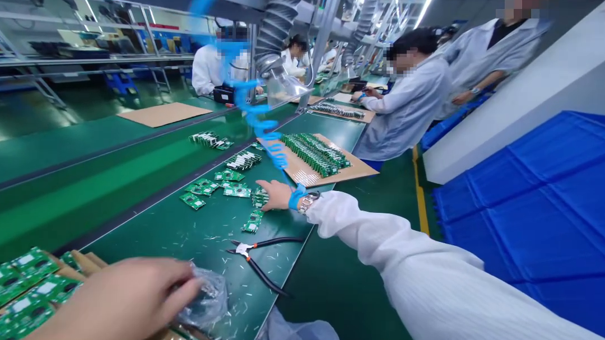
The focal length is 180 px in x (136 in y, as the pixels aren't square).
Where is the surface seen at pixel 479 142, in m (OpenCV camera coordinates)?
(1.561, -0.318, 2.103)

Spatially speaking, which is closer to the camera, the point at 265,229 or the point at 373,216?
the point at 373,216

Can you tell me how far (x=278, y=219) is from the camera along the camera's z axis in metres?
0.413

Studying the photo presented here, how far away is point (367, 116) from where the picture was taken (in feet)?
4.057

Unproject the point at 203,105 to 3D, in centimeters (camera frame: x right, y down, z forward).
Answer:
(-64.6, -56.3, 109.1)

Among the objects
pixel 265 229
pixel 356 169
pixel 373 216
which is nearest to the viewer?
pixel 373 216

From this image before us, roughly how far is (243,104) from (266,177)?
2.883 feet

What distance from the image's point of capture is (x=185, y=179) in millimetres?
432

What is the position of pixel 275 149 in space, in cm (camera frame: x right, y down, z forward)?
(-10.2, -10.4, 66.8)

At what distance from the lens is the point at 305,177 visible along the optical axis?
566 mm

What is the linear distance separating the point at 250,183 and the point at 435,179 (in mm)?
2258

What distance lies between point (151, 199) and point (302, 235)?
38.0 cm

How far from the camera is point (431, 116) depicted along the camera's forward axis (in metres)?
1.780

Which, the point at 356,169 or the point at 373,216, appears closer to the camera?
the point at 373,216

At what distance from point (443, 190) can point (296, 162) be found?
2.089 m

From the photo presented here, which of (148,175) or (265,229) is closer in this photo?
(265,229)

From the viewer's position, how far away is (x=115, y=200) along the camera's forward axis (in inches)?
12.93

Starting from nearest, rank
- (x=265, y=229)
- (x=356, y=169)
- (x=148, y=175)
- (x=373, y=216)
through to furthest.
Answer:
1. (x=373, y=216)
2. (x=265, y=229)
3. (x=148, y=175)
4. (x=356, y=169)

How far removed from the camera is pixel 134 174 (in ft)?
1.338

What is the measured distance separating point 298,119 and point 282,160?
1024 mm

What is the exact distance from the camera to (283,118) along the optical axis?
137.4cm

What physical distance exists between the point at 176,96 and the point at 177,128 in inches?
189.66

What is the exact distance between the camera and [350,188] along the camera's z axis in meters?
1.687
